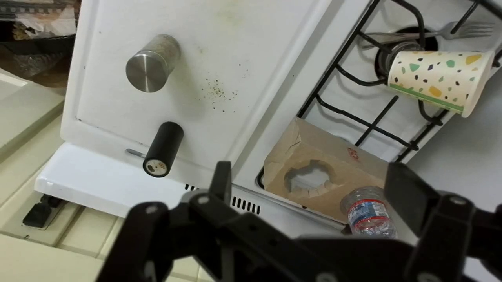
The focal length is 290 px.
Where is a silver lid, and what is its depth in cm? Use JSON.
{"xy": [145, 73], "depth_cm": 32.1}
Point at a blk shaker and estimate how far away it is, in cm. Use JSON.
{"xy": [165, 145], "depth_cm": 41.9}
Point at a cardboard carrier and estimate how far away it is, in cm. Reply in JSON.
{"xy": [341, 168], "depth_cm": 44.3}
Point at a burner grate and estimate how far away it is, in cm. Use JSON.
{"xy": [372, 127], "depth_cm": 50.2}
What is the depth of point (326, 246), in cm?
9.1
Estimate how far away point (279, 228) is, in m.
0.60
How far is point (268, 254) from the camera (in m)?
0.08
